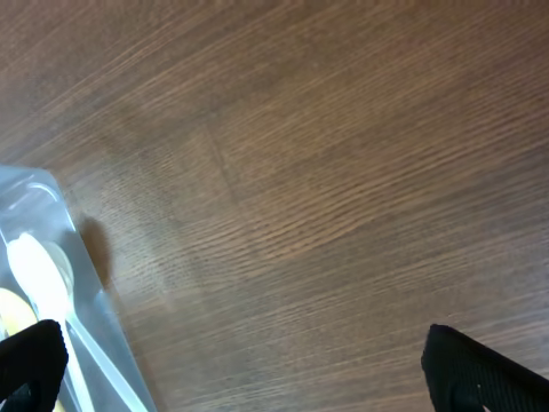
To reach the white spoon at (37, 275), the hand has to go left.
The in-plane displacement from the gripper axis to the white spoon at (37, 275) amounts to 144 mm to the left and 79 mm down.
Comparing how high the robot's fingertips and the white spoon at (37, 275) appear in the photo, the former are lower.
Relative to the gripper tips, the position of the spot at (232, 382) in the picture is lower.
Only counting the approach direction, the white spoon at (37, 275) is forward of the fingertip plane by 139 mm.
